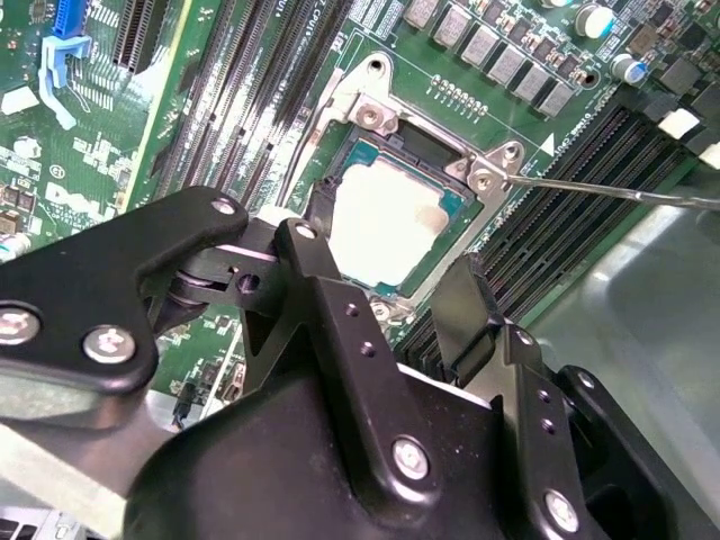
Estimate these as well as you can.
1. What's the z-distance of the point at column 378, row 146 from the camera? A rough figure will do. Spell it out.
One hundred fifty-one millimetres
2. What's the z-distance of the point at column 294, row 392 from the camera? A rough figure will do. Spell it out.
Seventy-one millimetres
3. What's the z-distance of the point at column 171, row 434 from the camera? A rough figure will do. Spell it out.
Sixty-four millimetres
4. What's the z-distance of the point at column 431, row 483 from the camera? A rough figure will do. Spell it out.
Sixty-one millimetres
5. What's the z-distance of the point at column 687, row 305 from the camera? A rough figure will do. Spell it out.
One hundred fifty millimetres
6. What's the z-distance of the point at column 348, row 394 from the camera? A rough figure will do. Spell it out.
Sixty-eight millimetres
